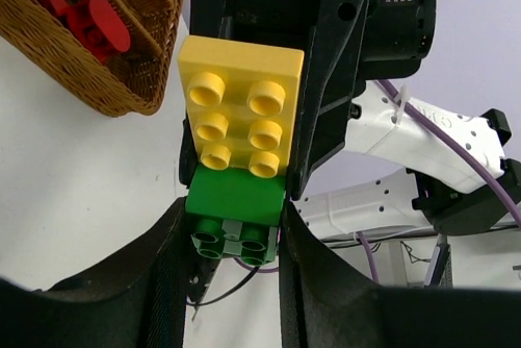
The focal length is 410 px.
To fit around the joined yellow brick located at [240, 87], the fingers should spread 29 mm.
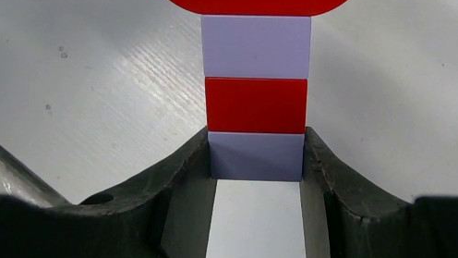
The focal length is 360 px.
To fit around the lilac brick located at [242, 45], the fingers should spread 20 mm.
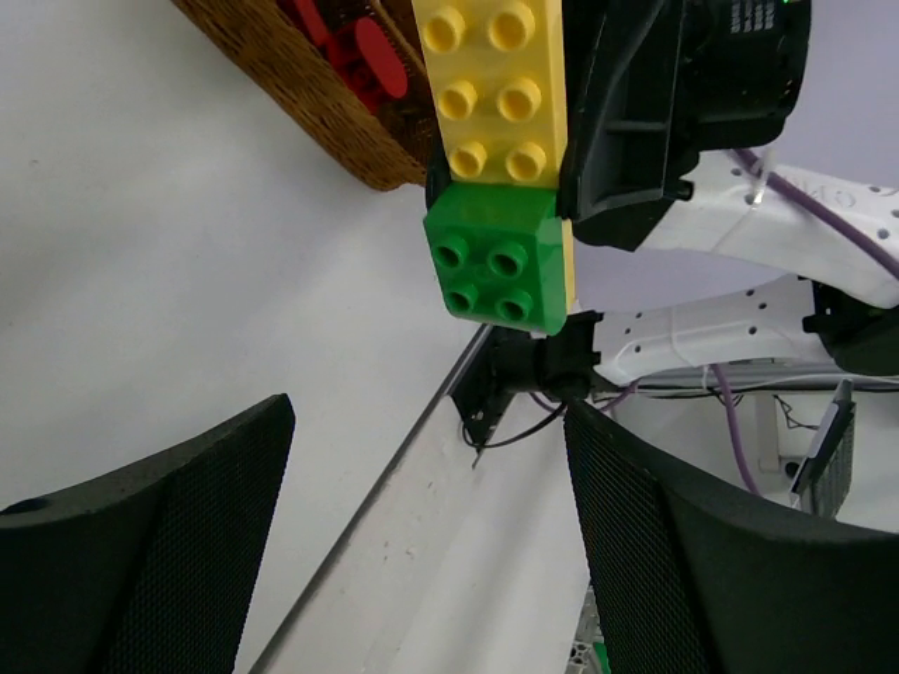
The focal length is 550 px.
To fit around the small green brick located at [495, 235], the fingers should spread 33 mm.
